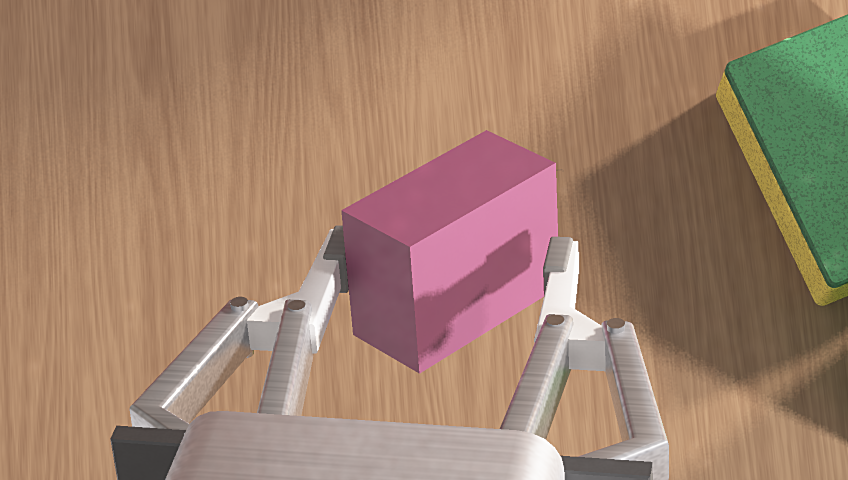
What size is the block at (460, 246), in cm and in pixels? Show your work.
True span: about 6.2 cm
Endpoints: (351, 307), (556, 194)
Span in pixels = sqrt((556 - 351)^2 + (307 - 194)^2) = 234 px
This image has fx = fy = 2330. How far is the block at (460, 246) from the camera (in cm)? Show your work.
Depth = focal length * true span / span in pixels = 2330 * 6.2 / 234 = 61.7 cm
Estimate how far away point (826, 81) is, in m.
0.942
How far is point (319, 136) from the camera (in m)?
0.972
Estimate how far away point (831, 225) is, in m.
0.926
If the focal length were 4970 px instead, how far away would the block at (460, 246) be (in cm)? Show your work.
Depth = focal length * true span / span in pixels = 4970 * 6.2 / 234 = 131.7 cm
